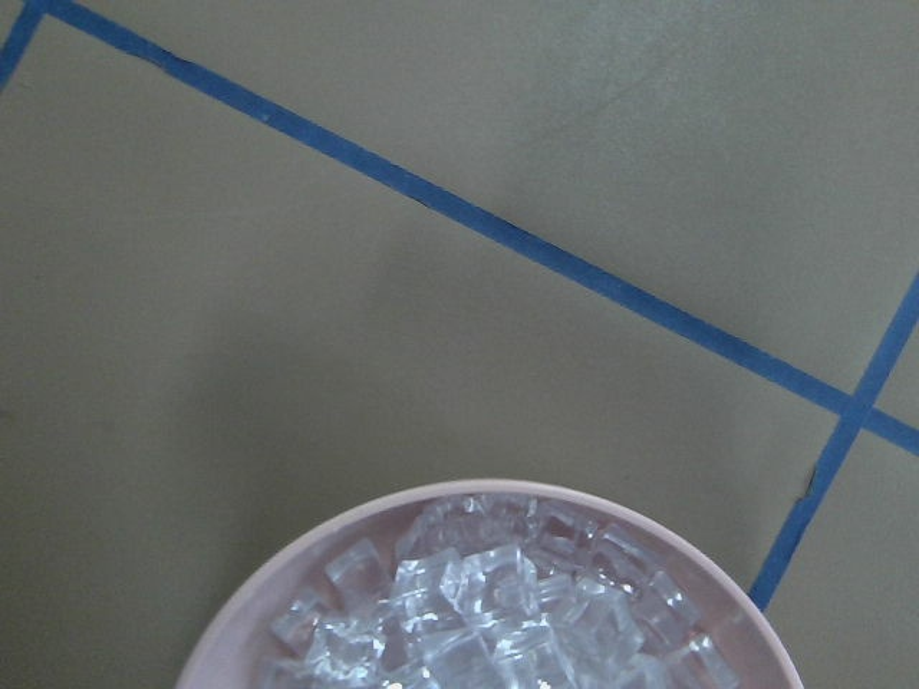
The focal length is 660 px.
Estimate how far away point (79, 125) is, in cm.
29.2
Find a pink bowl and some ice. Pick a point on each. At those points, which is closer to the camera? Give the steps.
Pink bowl: pixel (237, 639), depth: about 22.4 cm
Ice: pixel (359, 574), depth: about 25.4 cm
Compare the depths: 22.4 < 25.4
Answer: pink bowl
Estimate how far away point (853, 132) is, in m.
0.289
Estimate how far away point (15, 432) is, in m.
0.294
